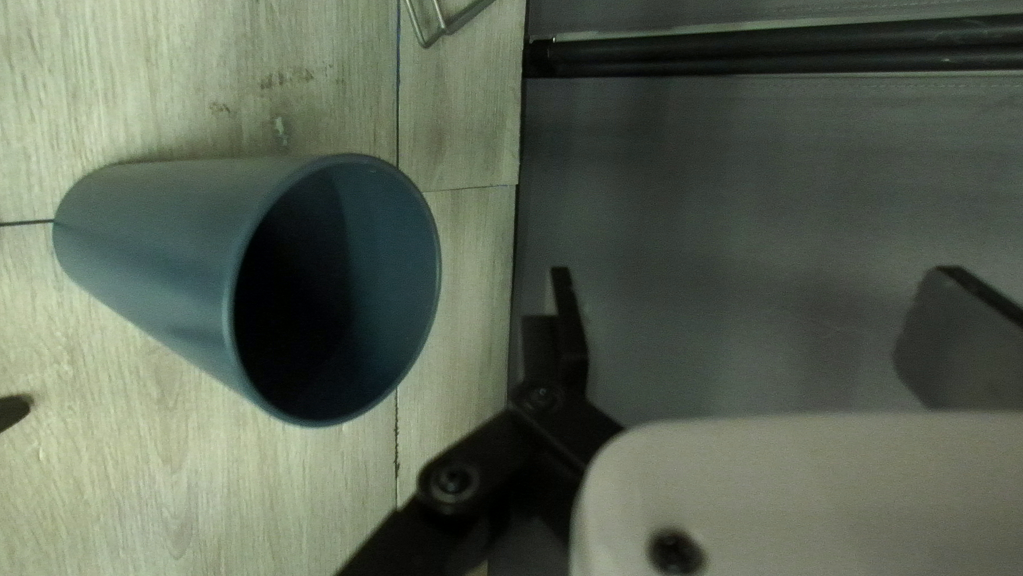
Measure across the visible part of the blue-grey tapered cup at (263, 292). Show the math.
Physical size ≈ 13.4 cm
Opposite edges: (98, 299), (440, 285)
Size in the image = √((440 - 98)² + (299 - 285)²) = 342 px
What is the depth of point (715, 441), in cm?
7.9
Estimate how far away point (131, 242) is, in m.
0.190
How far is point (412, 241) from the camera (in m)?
0.219
